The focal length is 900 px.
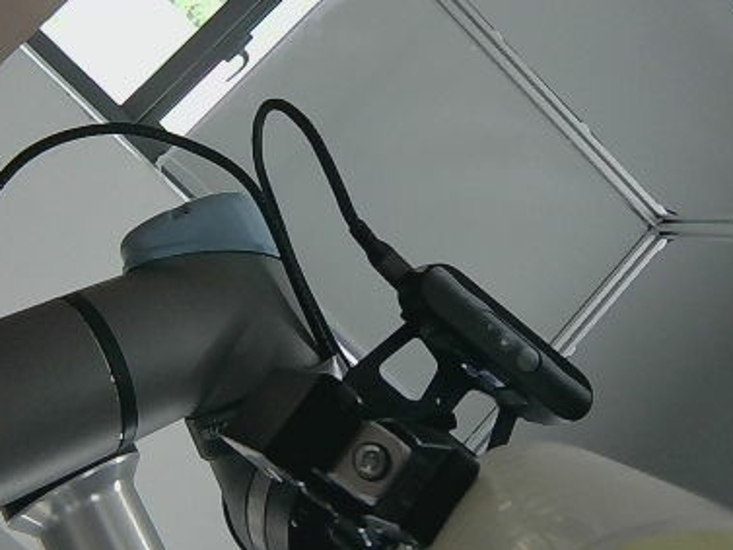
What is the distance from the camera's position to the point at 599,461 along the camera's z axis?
197mm

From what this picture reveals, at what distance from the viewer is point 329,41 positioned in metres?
2.659

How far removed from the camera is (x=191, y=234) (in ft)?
1.500

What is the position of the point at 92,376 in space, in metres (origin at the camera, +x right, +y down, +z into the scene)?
(-0.116, 0.043, 0.388)

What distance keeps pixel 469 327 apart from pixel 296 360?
99 millimetres

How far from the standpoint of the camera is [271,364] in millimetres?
438

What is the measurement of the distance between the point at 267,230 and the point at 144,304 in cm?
8.5

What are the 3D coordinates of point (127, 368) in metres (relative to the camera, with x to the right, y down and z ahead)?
(-0.105, 0.041, 0.399)

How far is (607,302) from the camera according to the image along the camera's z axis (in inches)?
58.42

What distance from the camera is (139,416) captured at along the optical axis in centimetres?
40.6

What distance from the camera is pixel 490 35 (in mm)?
1410

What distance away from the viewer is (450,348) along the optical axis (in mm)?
394

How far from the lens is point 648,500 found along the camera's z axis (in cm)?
16.9

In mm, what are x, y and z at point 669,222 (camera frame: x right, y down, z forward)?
(492, -86, 1470)

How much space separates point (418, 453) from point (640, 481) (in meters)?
0.077
